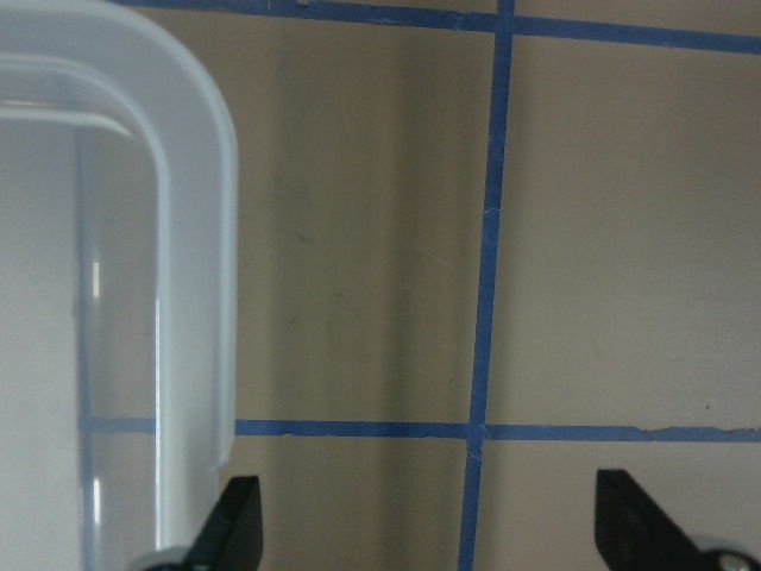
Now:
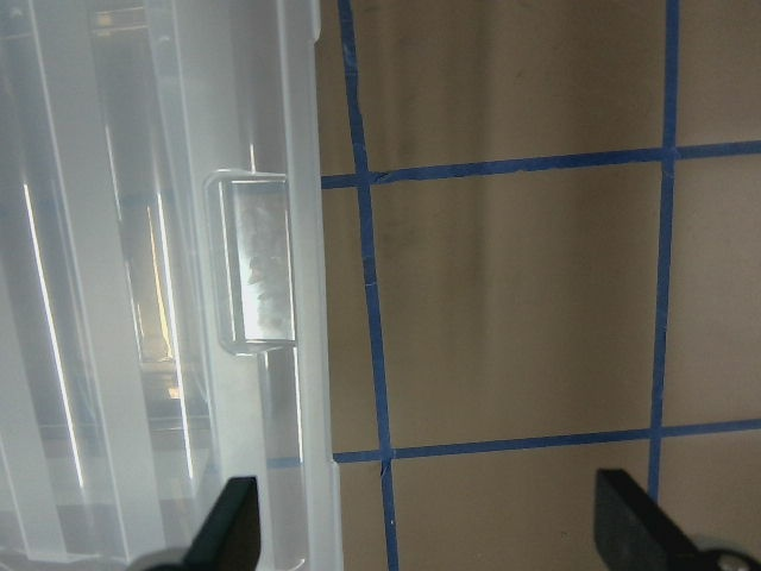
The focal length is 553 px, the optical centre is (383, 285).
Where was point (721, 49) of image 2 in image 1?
[544, 317]
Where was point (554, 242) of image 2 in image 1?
[328, 523]
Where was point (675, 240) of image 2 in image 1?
[481, 533]
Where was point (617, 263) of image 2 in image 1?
[407, 554]
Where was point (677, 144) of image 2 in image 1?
[486, 421]
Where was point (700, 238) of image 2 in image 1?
[511, 532]
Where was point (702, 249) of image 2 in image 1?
[512, 545]
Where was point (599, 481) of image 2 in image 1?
on the gripper
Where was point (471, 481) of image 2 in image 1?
out of view
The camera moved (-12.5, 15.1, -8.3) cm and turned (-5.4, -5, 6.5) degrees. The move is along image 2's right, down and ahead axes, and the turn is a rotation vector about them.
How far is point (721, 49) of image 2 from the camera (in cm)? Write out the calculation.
In image 1: (544, 317)
Lens distortion: small
Corrected for the turn = (544, 317) rotated by (5.4, 5, -6.5) degrees = (598, 243)
Parallax in y = 243 - 49 = 194 px
Pixels from centre = 243 - 285 = -42 px
Depth = (focal length * move down - pixels from centre * move ahead) / parallax = (553 * 15.1 - (-42) * (-8.3)) / 194 = (8350.3 - 348.6) / 194 = 8001.7 / 194 = 41.2 cm
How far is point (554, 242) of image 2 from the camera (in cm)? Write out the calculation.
In image 1: (328, 523)
Lens distortion: small
Corrected for the turn = (328, 523) rotated by (5.4, 5, -6.5) degrees = (401, 465)
Parallax in y = 465 - 242 = 223 px
Pixels from centre = 465 - 285 = 180 px
Depth = (focal length * move down - pixels from centre * move ahead) / parallax = (553 * 15.1 - 180 * (-8.3)) / 223 = (8350.3 - (-1494)) / 223 = 9844.3 / 223 = 44.1 cm
